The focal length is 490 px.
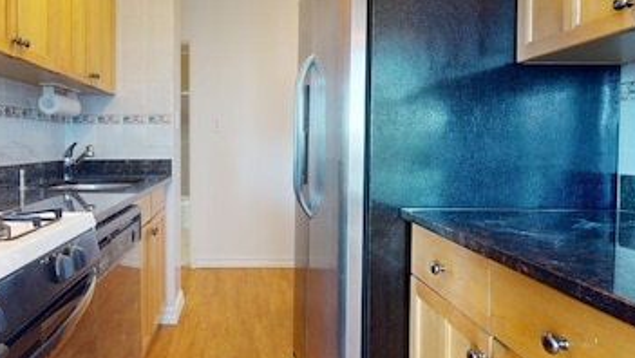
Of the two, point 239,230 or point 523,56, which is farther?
point 239,230

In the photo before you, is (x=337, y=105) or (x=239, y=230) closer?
(x=337, y=105)

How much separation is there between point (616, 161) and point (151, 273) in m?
1.87

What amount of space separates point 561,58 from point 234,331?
2.23 m

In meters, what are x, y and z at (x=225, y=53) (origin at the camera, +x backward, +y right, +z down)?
(-4.19, -0.84, -1.13)

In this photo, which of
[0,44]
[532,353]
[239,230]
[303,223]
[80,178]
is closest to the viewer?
[532,353]

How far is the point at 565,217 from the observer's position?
1406 millimetres

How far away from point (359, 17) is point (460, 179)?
55 cm

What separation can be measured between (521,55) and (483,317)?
2.45 feet

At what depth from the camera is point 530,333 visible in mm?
950

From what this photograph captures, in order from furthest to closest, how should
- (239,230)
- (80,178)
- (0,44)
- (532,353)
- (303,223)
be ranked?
(239,230) → (80,178) → (303,223) → (0,44) → (532,353)

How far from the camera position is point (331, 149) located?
1580 mm

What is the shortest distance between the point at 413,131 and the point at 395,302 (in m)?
0.50

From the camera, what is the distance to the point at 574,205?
5.06 feet

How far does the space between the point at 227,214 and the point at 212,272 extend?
1.72 feet

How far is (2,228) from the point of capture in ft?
2.90

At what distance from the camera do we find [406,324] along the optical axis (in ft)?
4.87

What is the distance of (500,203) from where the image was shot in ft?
4.93

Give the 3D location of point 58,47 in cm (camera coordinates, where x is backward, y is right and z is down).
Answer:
(-176, -103, -52)

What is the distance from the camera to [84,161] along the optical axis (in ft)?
8.85

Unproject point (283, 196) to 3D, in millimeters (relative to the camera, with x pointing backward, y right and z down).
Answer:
(-4394, -338, 147)

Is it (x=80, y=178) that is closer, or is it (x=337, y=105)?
(x=337, y=105)

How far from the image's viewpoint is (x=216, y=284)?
3783 millimetres
